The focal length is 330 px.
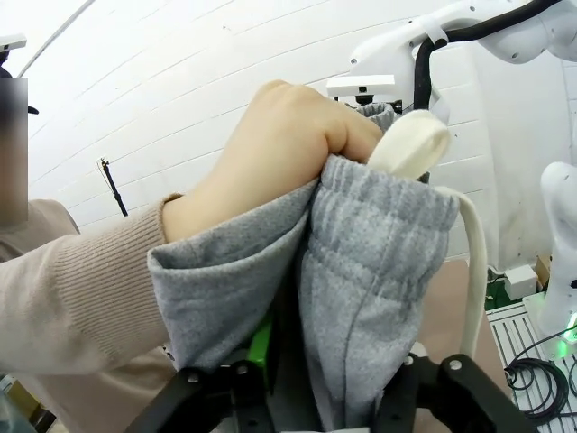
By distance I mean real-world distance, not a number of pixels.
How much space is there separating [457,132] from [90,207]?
2669 millimetres

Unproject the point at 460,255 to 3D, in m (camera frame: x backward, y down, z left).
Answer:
(-1.782, 0.215, -1.052)

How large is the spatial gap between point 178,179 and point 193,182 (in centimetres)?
10.7

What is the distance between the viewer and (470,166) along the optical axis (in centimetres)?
157.0

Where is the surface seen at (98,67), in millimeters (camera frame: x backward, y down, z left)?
(-1769, -1029, 1264)

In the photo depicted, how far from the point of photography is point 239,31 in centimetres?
155.9

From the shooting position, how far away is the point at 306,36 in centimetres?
151.8

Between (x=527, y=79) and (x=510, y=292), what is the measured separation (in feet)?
3.619

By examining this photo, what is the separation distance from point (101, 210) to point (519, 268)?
9.468 ft

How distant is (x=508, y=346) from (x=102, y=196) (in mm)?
2612

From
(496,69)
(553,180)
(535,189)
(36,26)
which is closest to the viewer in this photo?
(553,180)

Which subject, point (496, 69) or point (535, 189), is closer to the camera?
point (496, 69)

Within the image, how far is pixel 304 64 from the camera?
1588mm

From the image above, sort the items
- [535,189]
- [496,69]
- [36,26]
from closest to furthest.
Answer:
[496,69], [535,189], [36,26]

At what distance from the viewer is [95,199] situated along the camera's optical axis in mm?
2297

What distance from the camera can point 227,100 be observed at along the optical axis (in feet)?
5.721

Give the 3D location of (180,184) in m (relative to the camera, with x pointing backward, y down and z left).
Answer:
(-2.037, -0.233, 0.688)

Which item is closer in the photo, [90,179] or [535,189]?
[535,189]

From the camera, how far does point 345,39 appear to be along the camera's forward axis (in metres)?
1.490

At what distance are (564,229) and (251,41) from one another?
1.647 m

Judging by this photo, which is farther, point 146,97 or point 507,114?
point 146,97

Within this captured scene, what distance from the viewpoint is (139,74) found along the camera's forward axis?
175.9 centimetres

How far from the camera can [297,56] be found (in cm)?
157.7
